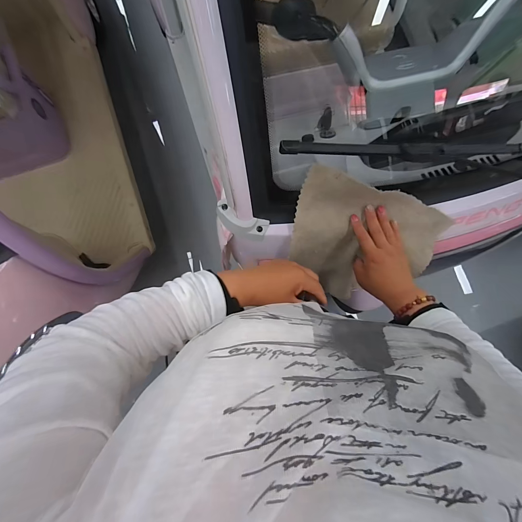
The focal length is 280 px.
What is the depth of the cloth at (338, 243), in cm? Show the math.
Opposite edges: (295, 213), (432, 260)
True span ≈ 26.3 cm
Span in the image = √((432 − 295)² + (260 − 213)²) = 145 px
Distance = focal length × true span ÷ span in the image = 280 × 26.3 ÷ 145 = 50.8 cm
